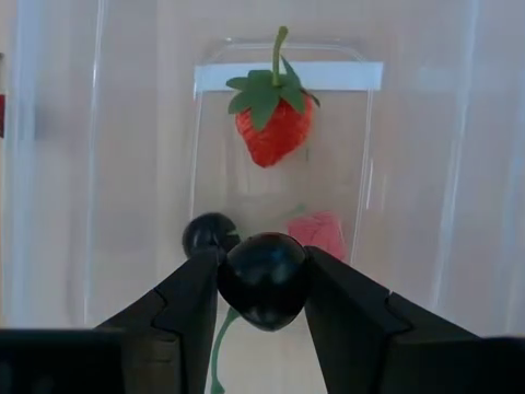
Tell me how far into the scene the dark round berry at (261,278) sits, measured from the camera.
Around 8.7 centimeters
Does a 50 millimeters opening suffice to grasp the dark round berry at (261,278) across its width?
Yes
